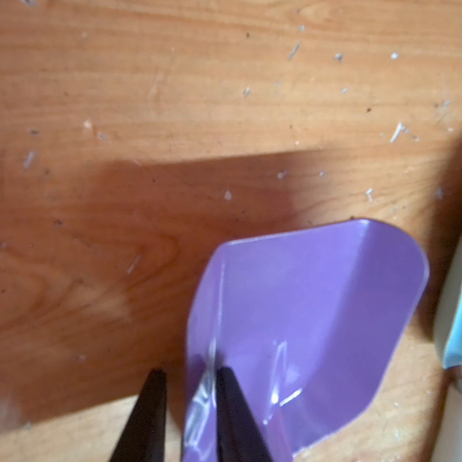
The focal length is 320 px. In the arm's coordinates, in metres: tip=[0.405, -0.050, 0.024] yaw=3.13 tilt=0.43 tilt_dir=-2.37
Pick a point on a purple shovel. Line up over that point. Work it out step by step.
Purple shovel: at (304, 304)
Spot straight below the gripper: (188, 383)
Gap right in the picture ≈ 0.043 m
Gap up in the picture ≈ 0.014 m
Picture right, in the arm's axes = (cos(yaw), sin(yaw)) = (cos(3.13), sin(3.13)) = (-1.000, 0.012)
Picture up, in the arm's axes = (-sin(yaw), cos(yaw)) = (-0.012, -1.000)
Move = gap right × picture right + gap up × picture up = 0.043 × (-1.000, 0.012) + 0.014 × (-0.012, -1.000) = (-0.043, -0.013) m
Target = tip + move = (0.405, -0.050) + (-0.043, -0.013) = (0.362, -0.063) m
Length of the move = √((-0.043)² + (-0.013)²) = 0.045 m
Lined up before moving (within 0.02 m)? 0.045 ≥ 0.02, so no
